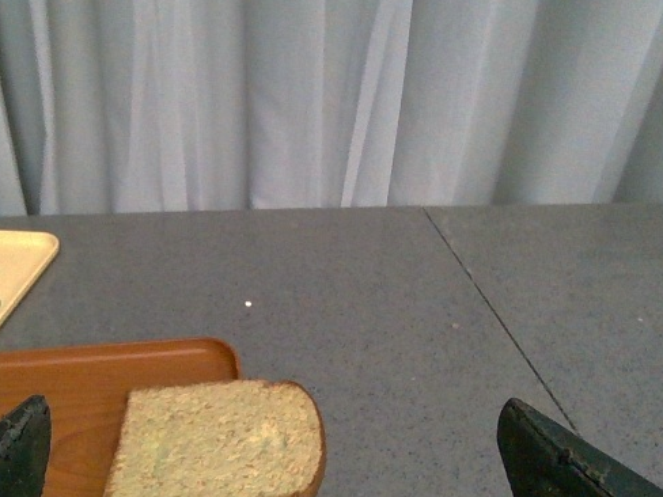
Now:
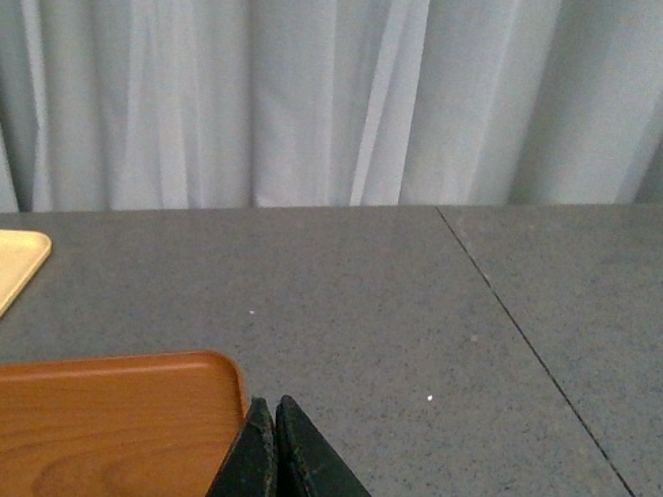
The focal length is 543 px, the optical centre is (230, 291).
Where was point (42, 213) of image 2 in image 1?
[50, 216]
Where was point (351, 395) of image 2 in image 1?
[340, 377]
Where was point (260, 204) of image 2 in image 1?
[256, 206]
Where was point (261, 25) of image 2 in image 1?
[255, 37]
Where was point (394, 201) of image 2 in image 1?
[383, 202]
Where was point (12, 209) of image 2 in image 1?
[21, 212]
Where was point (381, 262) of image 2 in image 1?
[370, 258]
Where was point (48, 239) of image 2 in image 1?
[55, 239]
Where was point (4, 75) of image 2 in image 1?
[15, 85]
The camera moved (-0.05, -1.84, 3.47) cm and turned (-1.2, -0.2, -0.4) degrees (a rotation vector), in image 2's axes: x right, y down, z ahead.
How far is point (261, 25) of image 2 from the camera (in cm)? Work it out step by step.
Match in image 1: (255, 37)
Lens distortion: small
Without the rotation = (255, 37) rotated by (1.2, 0.2, 0.4) degrees = (259, 23)
Shift in x = 259 − 261 = -2 px, too small to triangulate
Depth by eye ≈ 55.2 cm
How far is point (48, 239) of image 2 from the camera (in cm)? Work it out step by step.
Match in image 1: (55, 239)
Lens distortion: small
Without the rotation = (55, 239) rotated by (1.2, 0.2, 0.4) degrees = (57, 226)
Shift in y = 226 − 239 = -13 px
Pixels from centre = 226 − 291 = -65 px
Depth = (focal length × move down − pixels from centre × move ahead) ÷ shift = (543 × (-1.84) − (-65) × 3.47) ÷ (-13) = (-999.12 − (-225.55)) ÷ (-13) = -773.57 ÷ (-13) = 59.5 cm
